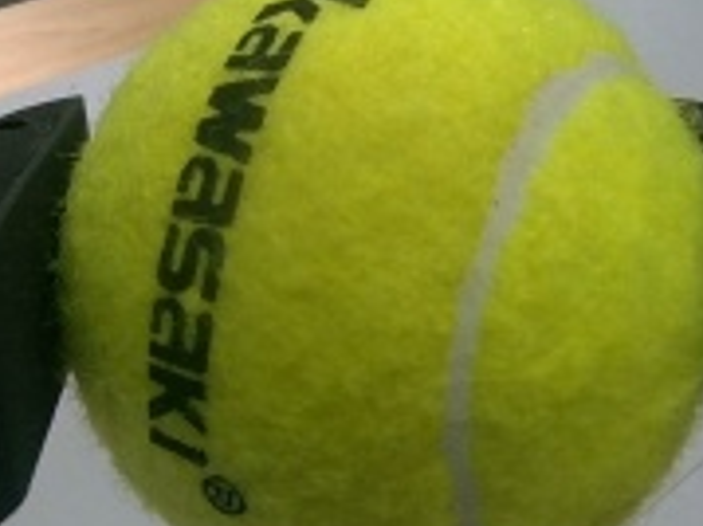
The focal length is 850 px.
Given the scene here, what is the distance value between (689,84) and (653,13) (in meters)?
0.065

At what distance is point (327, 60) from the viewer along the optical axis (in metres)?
0.073

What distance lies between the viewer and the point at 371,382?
70 millimetres

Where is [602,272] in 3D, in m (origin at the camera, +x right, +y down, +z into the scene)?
(0.021, 0.001, 0.072)

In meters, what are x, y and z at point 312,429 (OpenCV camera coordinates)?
(-0.003, 0.014, 0.073)

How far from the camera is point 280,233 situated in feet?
0.230

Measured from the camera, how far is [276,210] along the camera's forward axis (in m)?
0.070

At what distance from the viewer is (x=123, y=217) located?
7.8 cm

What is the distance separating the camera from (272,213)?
0.231 feet

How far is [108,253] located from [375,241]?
2.7 centimetres

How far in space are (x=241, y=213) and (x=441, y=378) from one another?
0.070 feet

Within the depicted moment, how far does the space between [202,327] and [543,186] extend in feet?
0.103

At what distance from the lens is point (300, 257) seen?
70 millimetres

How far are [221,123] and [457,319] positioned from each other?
2.6 centimetres

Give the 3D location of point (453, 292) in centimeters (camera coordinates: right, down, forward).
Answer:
(0.8, 0.2, 6.9)

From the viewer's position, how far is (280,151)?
0.233 feet

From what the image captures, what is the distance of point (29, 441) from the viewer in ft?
0.286

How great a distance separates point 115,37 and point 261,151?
0.413m
